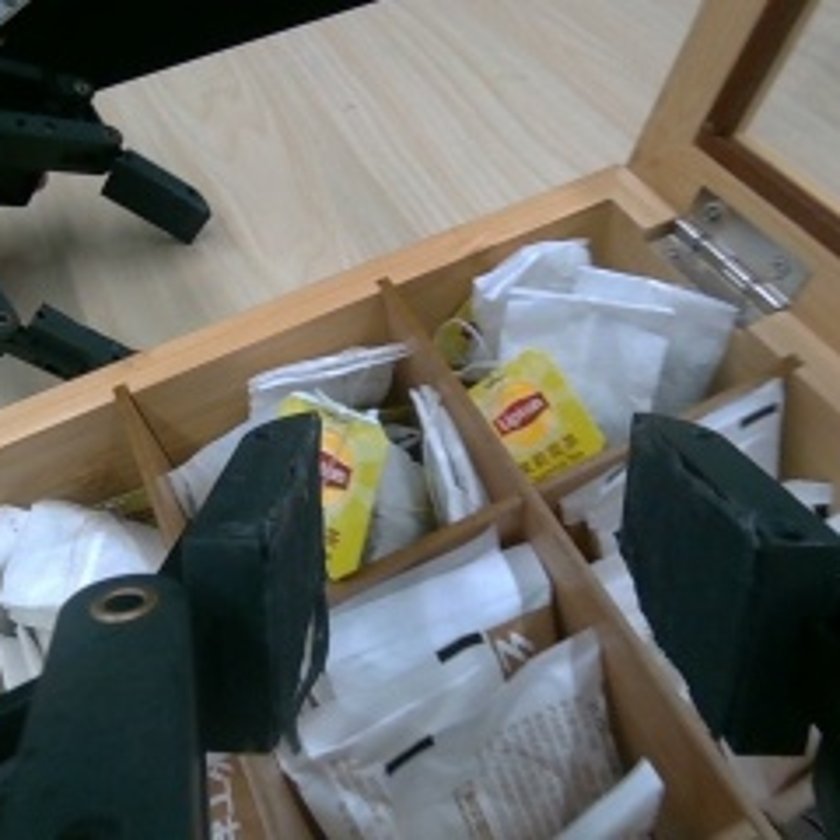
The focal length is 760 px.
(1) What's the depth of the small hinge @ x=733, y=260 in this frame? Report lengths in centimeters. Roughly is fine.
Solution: I'd estimate 19 cm.
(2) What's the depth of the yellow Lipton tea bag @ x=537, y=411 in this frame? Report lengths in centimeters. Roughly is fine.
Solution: I'd estimate 18 cm.
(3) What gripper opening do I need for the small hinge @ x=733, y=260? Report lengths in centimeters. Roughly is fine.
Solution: Around 2 cm across.
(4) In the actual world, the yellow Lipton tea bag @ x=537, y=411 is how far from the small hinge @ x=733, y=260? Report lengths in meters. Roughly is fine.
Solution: It's about 0.06 m.
